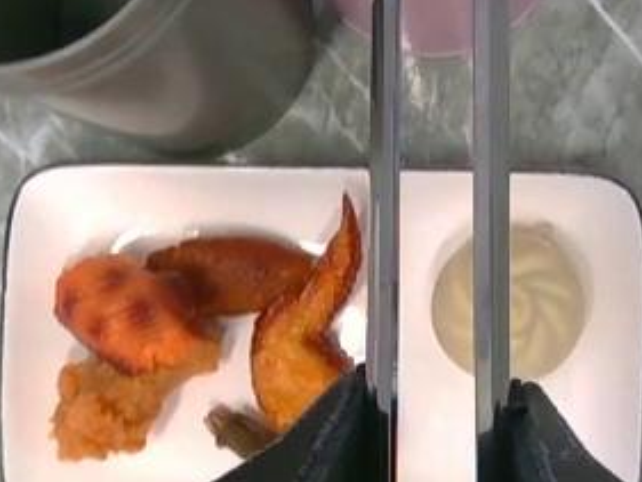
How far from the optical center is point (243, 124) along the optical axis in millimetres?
367

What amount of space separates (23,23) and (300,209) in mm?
124

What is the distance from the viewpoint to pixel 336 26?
1.266ft

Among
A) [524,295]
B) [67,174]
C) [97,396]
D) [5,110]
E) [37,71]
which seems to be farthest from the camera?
[5,110]

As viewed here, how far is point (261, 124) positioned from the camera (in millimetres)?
379

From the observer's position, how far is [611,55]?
36.5cm

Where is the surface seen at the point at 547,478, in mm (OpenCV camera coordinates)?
(25, 26, 95)

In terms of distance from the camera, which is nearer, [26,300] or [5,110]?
[26,300]

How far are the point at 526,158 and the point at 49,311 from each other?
203mm

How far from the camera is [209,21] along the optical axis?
0.274m

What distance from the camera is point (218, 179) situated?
0.366 metres

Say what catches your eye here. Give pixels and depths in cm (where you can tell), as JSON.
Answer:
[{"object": "white tray", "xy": [599, 446]}, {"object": "food", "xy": [158, 323], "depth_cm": 34.0}]

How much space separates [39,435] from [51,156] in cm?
11.7

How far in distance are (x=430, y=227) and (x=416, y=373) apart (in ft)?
0.197

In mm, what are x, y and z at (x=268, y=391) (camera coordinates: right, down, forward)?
(-20, 59, 357)

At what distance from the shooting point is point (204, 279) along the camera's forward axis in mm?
366

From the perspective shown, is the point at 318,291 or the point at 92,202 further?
the point at 92,202

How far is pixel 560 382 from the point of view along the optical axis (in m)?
0.351
